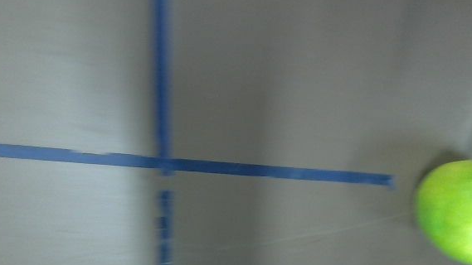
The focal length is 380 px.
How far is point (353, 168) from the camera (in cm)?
32.6
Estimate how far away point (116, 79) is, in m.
0.287
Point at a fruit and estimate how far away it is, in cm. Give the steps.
Location: (460, 197)
Edges: (460, 161), (460, 261)
Size in pixels = 261 − 161 = 100 px
Real size ≈ 8.1 cm
Depth = focal length × real size / size in pixels = 380 × 8.1 / 100 = 30.8 cm
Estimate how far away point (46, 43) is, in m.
0.275
